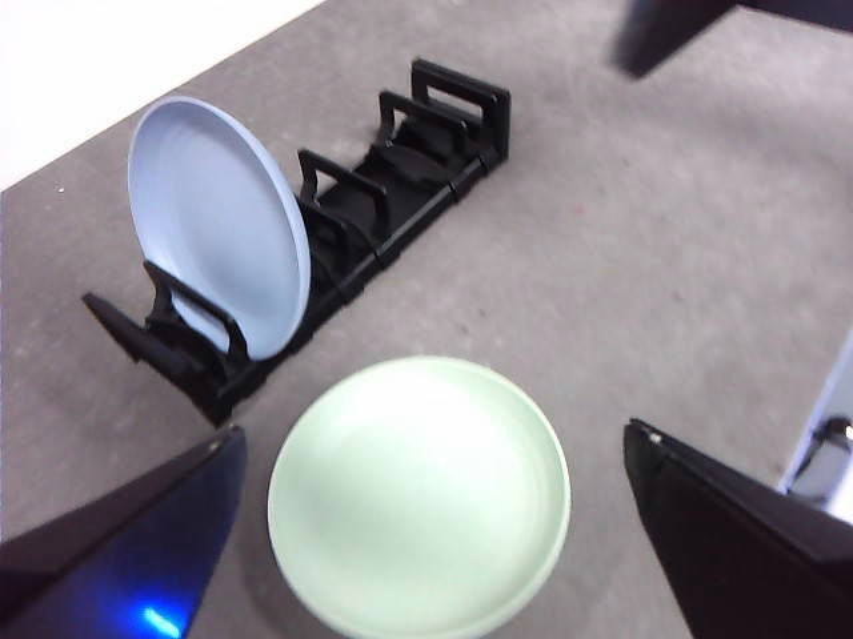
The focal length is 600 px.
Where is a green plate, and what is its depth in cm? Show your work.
Position in the image: (420, 494)
Opposite edges: (268, 497), (569, 497)
Size in pixels = 569 - 268 = 301 px
True size ≈ 20.0 cm
Depth = focal length · true size / size in pixels = 600 · 20.0 / 301 = 39.9 cm
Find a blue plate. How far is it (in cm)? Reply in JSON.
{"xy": [220, 220], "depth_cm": 46.9}
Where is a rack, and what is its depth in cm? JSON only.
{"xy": [401, 165], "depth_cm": 61.4}
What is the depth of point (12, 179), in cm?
66.1
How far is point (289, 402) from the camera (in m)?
0.478
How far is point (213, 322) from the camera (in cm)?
48.0
